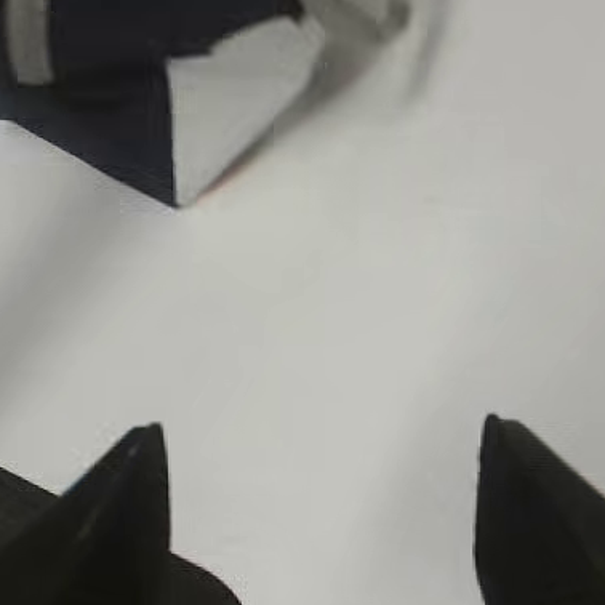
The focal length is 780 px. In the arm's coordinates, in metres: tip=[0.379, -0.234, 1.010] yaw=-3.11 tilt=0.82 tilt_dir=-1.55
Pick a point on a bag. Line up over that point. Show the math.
Bag: pixel (87, 42)
Spot straight below the gripper: (310, 582)
Offset right in the image ≈ -0.090 m
Offset up in the image ≈ 0.205 m
Image right, in the arm's axes = (cos(yaw), sin(yaw)) = (cos(-3.11), sin(-3.11)) = (-1.000, -0.032)
Image up, in the arm's axes = (-sin(yaw), cos(yaw)) = (0.032, -1.000)
Move = offset right × image right + offset up × image up = -0.090 × (-1.000, -0.032) + 0.205 × (0.032, -1.000) = (0.097, -0.202) m
Goal = tip + move = (0.379, -0.234) + (0.097, -0.202) = (0.476, -0.436) m
Distance to move = √(0.097² + (-0.202)²) = 0.224 m
Lined up to begin with (within 0.02 m)? 0.224 ≥ 0.02, so no
